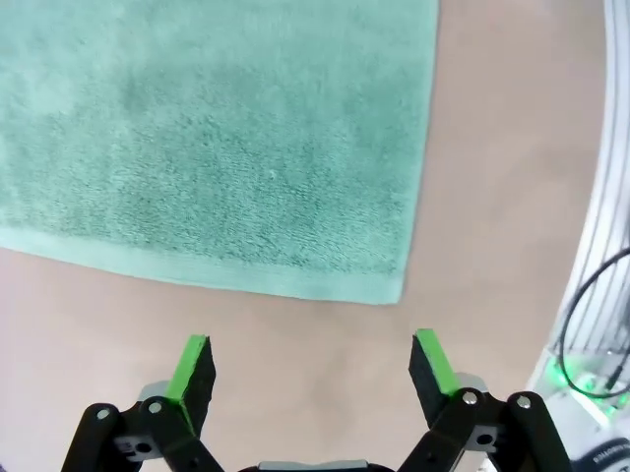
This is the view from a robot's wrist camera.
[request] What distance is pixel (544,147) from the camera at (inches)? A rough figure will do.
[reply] roughly 7 inches
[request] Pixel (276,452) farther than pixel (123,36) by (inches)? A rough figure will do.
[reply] roughly 3 inches
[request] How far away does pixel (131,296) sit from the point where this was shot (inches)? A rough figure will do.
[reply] roughly 8 inches
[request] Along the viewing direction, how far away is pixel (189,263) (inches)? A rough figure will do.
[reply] roughly 8 inches
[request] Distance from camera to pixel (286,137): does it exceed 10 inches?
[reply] no
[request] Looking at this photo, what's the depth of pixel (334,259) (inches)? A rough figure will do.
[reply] roughly 8 inches
